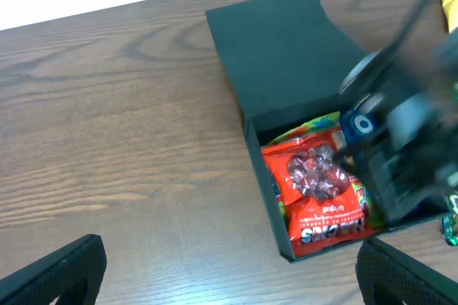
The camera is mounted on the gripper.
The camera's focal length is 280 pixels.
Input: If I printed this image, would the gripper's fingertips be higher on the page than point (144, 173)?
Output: No.
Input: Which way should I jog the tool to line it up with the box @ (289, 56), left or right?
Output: Right, as far as I can tell.
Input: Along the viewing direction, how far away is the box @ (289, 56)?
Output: It's roughly 0.418m from the lens.
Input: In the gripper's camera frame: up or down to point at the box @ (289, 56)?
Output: The answer is up.
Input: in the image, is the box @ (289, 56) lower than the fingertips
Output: No.
